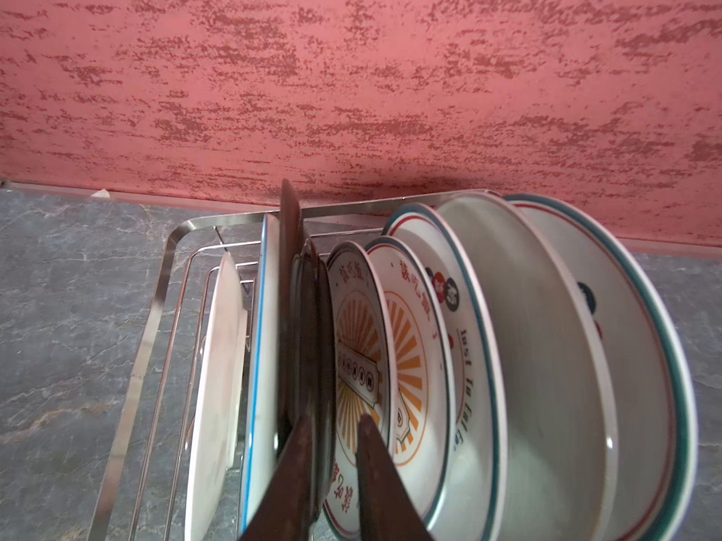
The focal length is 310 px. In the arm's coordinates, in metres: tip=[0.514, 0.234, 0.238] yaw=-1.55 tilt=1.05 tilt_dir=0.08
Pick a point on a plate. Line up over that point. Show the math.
Plate: at (656, 408)
Where the gripper would land: (353, 460)
Offset right in the picture ≈ 0.123 m
Offset up in the picture ≈ 0.008 m
Picture right, in the arm's axes = (cos(yaw), sin(yaw)) = (cos(-1.55), sin(-1.55)) = (0.021, -1.000)
Picture up, in the arm's axes = (-sin(yaw), cos(yaw)) = (1.000, 0.021)
Move = offset right * picture right + offset up * picture up = 0.123 * (0.021, -1.000) + 0.008 * (1.000, 0.021) = (0.011, -0.123) m
New position = tip + move = (0.514, 0.234) + (0.011, -0.123) = (0.525, 0.111) m
Length of the move = sqrt(0.011^2 + (-0.123)^2) = 0.123 m
Already lined up (within 0.02 m)? 0.123 >= 0.02, so no
